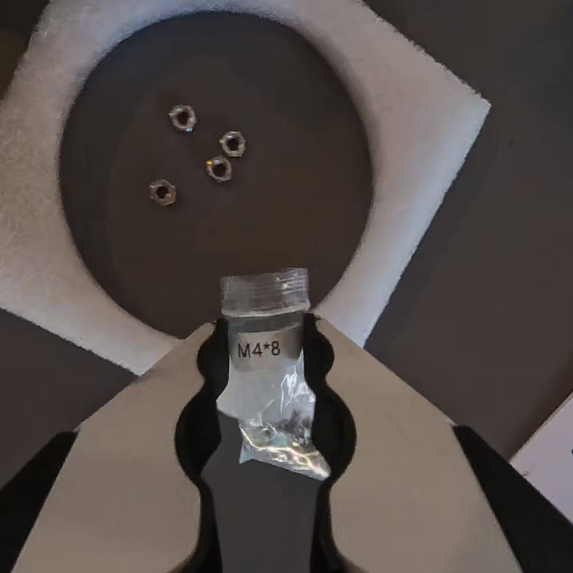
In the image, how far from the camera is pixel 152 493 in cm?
7.7

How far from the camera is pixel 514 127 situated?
0.616 ft

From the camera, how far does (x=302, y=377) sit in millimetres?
137

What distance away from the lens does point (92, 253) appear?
0.513 feet

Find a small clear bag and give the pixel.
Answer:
(268, 394)

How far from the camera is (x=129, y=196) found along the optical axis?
159 mm

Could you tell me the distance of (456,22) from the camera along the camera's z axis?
18.1cm

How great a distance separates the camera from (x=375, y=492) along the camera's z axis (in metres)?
0.078

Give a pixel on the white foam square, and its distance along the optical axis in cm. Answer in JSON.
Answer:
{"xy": [10, 230], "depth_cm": 14.7}

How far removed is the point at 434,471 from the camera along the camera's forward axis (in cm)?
8.2
